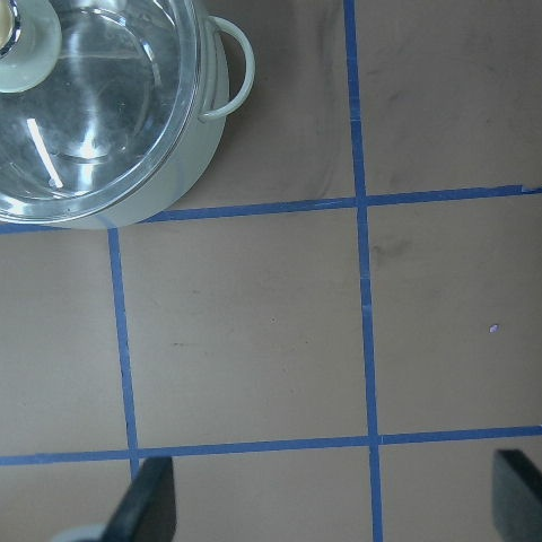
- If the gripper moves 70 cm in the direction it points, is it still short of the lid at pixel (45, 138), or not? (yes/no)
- No.
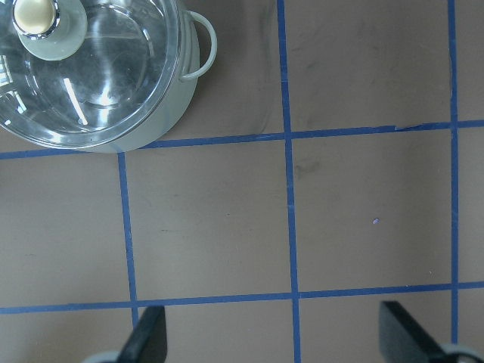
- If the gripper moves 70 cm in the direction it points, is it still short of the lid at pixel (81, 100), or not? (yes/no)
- No.
